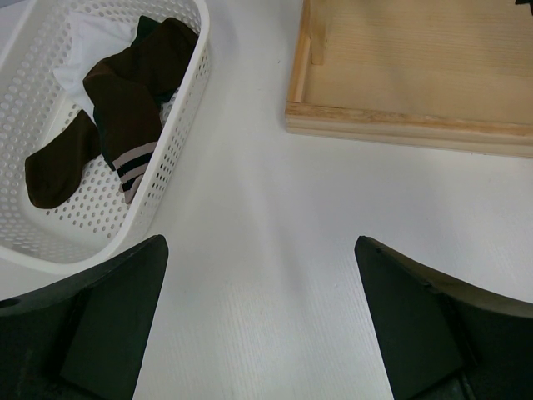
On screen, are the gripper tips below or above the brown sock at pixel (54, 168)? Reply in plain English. In the camera image, the gripper tips are below the brown sock at pixel (54, 168).
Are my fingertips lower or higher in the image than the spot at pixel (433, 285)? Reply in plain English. The fingertips are higher in the image.
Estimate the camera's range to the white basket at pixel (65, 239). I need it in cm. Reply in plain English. I'd say 40.9 cm.
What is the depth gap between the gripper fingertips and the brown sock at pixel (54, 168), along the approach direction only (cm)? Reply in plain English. Something like 22.7 cm.
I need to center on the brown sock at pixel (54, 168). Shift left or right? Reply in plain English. Left, as far as I can tell.
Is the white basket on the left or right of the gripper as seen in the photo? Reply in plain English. That's left.
